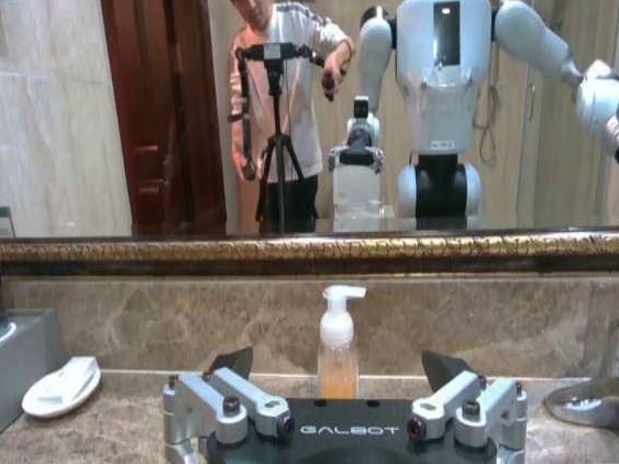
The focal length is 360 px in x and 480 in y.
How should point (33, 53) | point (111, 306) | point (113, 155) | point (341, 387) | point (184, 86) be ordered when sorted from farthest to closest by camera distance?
point (184, 86), point (113, 155), point (33, 53), point (111, 306), point (341, 387)

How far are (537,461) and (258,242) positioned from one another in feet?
1.340

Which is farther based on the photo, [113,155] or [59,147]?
[113,155]

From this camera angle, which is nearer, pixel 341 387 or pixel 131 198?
pixel 341 387

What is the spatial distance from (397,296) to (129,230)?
952 millimetres

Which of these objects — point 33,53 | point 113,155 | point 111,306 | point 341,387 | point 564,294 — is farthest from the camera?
point 113,155

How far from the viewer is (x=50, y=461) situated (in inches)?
17.55

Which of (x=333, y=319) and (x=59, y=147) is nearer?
(x=333, y=319)

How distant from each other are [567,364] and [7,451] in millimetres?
775

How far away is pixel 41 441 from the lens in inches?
18.75

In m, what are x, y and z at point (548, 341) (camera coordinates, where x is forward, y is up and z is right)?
(0.511, -0.120, 0.350)

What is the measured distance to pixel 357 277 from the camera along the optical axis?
527 mm

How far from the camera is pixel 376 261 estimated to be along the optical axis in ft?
1.690

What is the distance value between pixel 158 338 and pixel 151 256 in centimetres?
10.7

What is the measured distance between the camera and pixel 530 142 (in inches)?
89.92

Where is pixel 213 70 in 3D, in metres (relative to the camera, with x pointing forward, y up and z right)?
(1.783, 0.594, -0.472)

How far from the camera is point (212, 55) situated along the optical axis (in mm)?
1808

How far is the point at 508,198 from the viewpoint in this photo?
2.376 metres

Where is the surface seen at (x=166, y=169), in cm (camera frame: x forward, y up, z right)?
(181.5, 23.3, -71.8)

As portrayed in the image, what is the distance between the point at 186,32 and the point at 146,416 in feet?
5.140

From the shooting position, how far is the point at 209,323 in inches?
22.22

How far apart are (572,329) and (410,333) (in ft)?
0.758

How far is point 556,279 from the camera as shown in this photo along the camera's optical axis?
49.3cm
